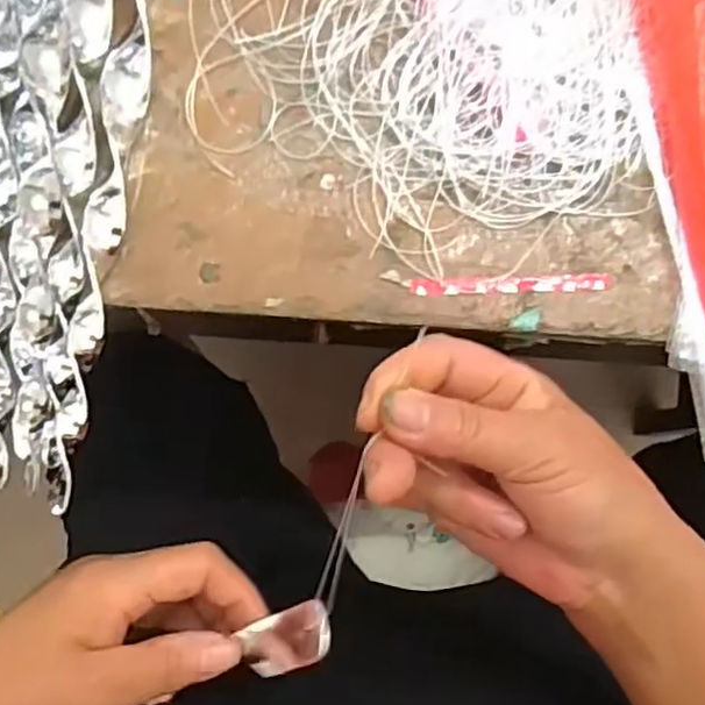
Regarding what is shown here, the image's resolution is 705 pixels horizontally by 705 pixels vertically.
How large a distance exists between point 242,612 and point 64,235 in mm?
166

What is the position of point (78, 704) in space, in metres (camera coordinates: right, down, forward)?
(-0.095, 0.124, 0.246)

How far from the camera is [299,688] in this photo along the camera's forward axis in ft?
1.381

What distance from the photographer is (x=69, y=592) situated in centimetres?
25.6

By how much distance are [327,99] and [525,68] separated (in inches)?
3.27

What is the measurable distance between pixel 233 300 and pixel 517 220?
125 millimetres

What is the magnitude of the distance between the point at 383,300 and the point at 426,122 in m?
0.077

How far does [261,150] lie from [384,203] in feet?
0.183

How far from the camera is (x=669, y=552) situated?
259mm

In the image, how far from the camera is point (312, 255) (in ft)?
1.044

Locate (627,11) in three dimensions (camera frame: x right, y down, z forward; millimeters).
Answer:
(118, -142, 336)

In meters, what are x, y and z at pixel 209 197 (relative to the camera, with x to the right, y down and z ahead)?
(-0.059, -0.062, 0.322)

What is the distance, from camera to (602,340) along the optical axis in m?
0.319

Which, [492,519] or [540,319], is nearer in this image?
[492,519]

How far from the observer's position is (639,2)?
342 millimetres

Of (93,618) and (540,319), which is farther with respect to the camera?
(540,319)

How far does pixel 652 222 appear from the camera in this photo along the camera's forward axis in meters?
0.326

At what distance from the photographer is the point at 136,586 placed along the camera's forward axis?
0.883ft

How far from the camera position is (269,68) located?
332 millimetres

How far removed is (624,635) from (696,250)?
16.6 centimetres
